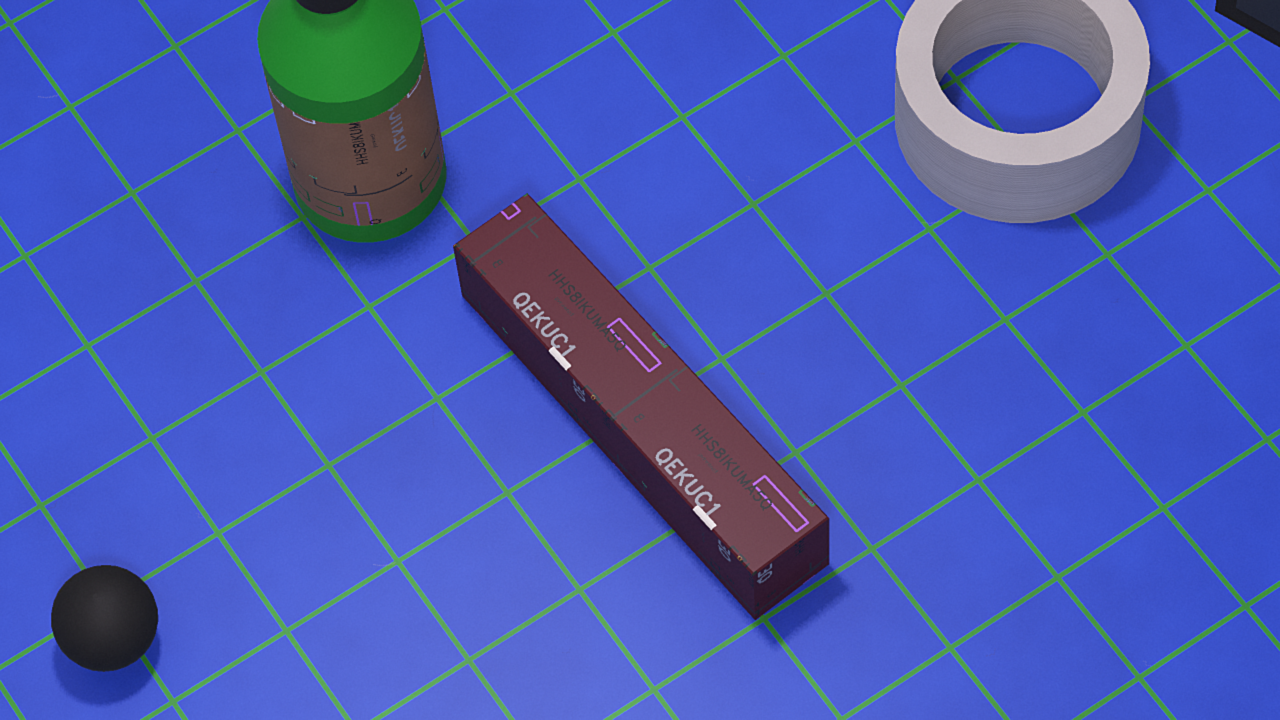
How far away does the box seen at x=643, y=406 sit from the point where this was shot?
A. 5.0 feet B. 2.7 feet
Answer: A
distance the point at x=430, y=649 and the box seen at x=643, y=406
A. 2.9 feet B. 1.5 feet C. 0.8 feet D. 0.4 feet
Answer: D
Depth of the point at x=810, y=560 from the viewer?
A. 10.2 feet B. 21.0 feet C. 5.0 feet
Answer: C
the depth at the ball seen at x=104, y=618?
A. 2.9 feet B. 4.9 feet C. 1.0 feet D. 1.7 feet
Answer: B
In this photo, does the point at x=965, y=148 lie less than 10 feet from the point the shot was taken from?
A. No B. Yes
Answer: B
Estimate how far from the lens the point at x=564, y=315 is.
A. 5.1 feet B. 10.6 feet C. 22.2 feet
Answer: A
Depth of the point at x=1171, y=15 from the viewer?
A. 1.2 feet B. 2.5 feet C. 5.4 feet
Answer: C
